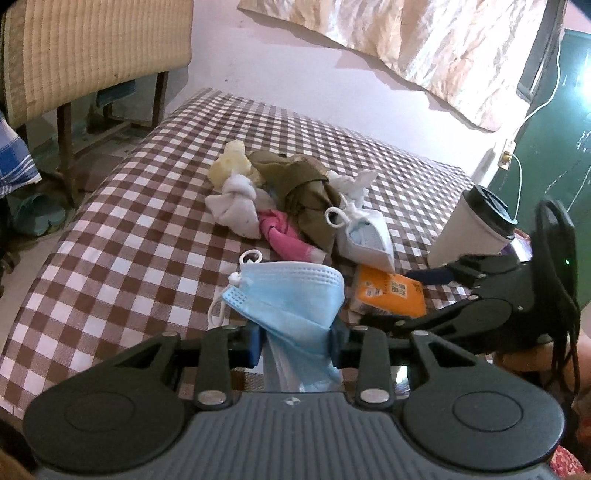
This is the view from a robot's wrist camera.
can see the knotted white cloth	yes
the checked tablecloth at pixel [122, 236] distance to camera (inches)	7.7
farther item, the black lid vs the point at [197, 136]	point at [197, 136]
more remote of the point at [488, 55] and the point at [387, 168]	point at [488, 55]
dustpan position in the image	not visible
the point at [293, 183] vs the point at [300, 93] farther	point at [300, 93]
